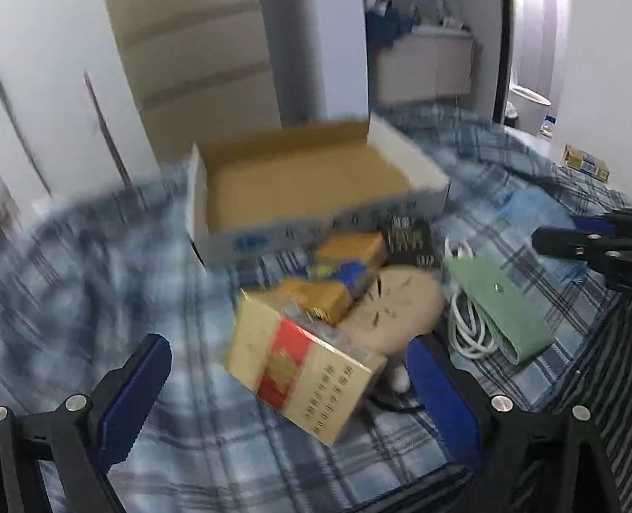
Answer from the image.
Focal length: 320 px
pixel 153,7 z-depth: 675 mm
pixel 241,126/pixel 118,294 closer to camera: Pixel 118,294
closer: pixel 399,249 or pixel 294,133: Pixel 399,249
